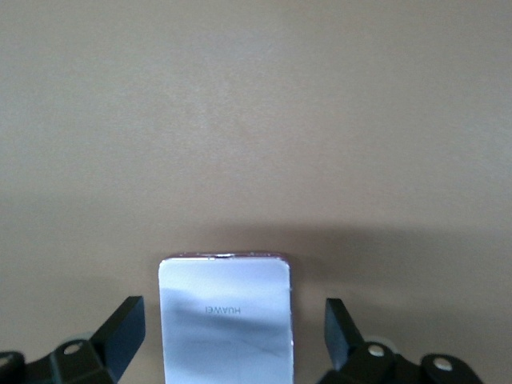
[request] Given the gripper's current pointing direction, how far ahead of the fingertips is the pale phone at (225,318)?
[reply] 0.8 centimetres
